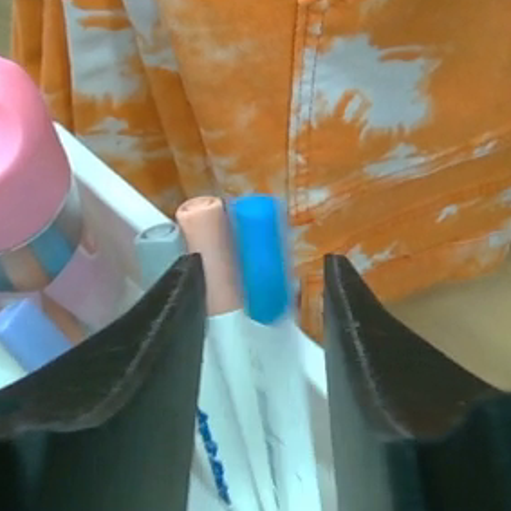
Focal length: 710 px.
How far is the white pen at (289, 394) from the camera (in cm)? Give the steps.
Physical size ≈ 1.1 cm
Edge pixels: (259, 399), (308, 392)
Size in pixels = √((308 − 259)² + (399 − 392)²) = 49 px
Distance = focal length × physical size / size in pixels = 710 × 1.1 / 49 = 15.9 cm
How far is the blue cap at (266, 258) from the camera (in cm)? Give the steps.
Physical size ≈ 1.0 cm
Edge pixels: (238, 263), (285, 256)
Size in pixels = √((285 − 238)² + (263 − 256)²) = 48 px
Distance = focal length × physical size / size in pixels = 710 × 1.0 / 48 = 14.8 cm
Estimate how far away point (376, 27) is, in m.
0.246
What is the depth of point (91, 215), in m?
0.229
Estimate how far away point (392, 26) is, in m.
0.247
